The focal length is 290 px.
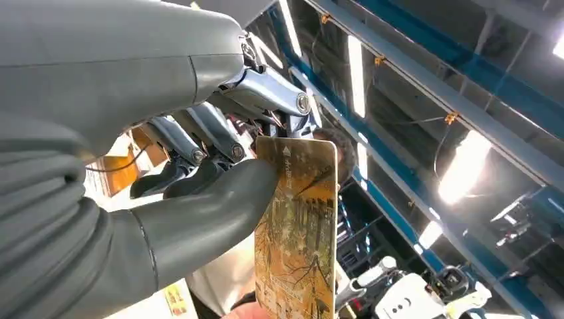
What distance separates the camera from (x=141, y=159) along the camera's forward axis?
0.623 metres

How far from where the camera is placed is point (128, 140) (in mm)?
628
